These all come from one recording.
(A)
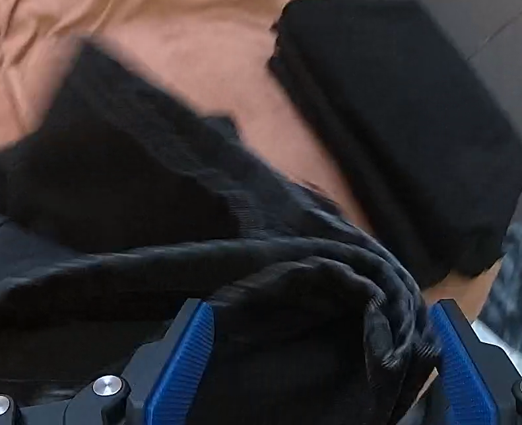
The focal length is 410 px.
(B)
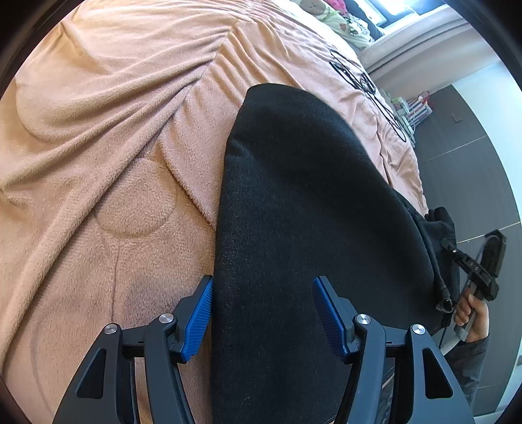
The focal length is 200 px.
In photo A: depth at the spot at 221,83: 38.5 cm
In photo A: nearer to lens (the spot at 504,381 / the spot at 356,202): the spot at 504,381
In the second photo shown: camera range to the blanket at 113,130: 9.8 cm
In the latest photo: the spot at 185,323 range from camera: 7.2 cm
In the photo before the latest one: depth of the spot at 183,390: 9.1 cm
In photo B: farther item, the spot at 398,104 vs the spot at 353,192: the spot at 398,104
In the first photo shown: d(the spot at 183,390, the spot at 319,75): 31.8 cm
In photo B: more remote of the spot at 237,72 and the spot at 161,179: the spot at 237,72
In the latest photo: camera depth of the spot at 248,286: 11.8 cm
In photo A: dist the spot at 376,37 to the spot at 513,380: 39.5 cm
